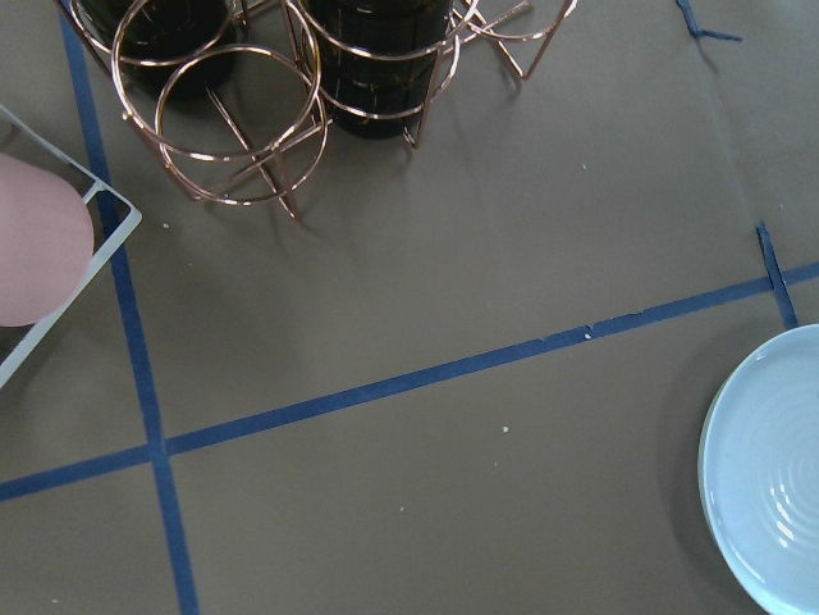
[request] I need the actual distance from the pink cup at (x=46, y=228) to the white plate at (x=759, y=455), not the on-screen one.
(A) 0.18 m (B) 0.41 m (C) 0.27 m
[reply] (B) 0.41 m
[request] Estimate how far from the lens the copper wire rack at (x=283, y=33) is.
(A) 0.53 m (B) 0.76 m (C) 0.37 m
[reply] (C) 0.37 m
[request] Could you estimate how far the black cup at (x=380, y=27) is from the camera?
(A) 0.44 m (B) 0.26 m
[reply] (B) 0.26 m
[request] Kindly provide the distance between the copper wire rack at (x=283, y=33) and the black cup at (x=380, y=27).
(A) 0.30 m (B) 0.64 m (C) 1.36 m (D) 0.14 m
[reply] (D) 0.14 m
